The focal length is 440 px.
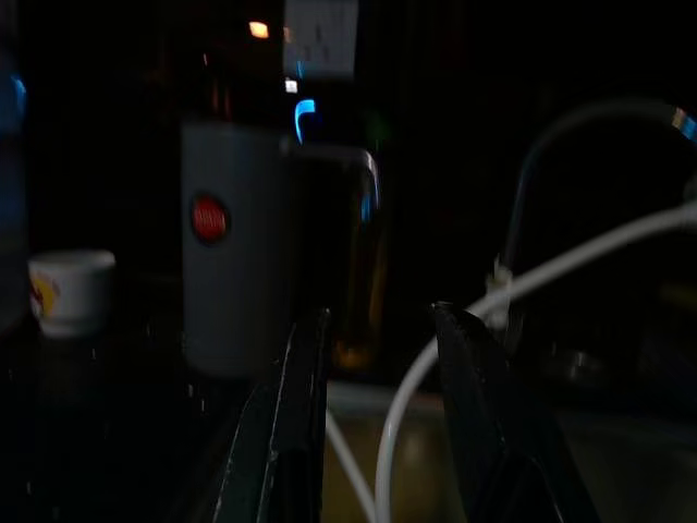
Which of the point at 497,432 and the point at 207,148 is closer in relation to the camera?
the point at 497,432

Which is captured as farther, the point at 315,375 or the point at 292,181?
the point at 292,181

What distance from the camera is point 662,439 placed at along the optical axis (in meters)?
0.435

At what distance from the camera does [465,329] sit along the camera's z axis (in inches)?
3.61

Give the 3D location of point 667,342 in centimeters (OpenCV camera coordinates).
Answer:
(35.5, 10.4, 49.2)

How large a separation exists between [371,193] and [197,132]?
0.577 ft

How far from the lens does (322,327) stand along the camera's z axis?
0.095m

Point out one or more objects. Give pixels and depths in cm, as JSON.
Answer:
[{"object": "grey canister", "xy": [230, 263], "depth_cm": 41.0}]

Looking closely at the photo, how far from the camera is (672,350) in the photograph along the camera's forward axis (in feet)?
1.596

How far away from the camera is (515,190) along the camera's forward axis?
45.3cm

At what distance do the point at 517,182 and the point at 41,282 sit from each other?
1.659 feet

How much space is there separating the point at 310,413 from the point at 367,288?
1.317 feet

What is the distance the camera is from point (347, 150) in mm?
360

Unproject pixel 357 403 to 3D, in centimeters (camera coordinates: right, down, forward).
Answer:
(0.7, 15.8, 45.4)

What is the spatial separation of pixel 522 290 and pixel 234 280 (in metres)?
0.258

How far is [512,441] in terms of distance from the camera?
6.6 cm

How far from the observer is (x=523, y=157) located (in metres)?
0.494

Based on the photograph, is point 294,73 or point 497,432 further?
point 294,73
